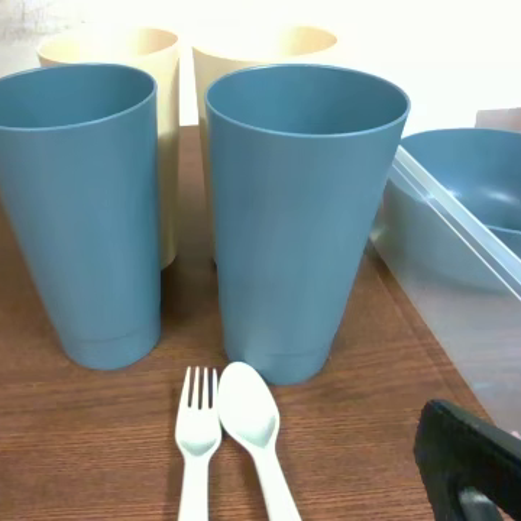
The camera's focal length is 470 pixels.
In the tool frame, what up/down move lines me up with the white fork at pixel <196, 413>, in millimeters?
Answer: In the gripper's own frame, the vertical correction needed to align with the white fork at pixel <196, 413> is 124 mm down.
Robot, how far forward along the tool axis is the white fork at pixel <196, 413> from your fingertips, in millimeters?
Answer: In the gripper's forward direction, the gap from the tips to the white fork at pixel <196, 413> measures 133 mm.
